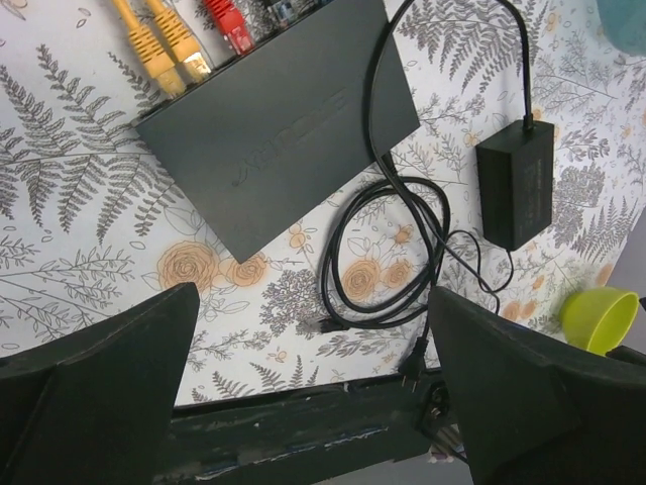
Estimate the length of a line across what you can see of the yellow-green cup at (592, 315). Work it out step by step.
Actual size ≈ 10.2 cm
Edges: (562, 307), (630, 327)
Size in the image = √((630 − 562)² + (327 − 307)²) = 71 px
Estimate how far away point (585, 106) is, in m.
0.41
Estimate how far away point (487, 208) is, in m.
0.38
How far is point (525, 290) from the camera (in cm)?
48.8
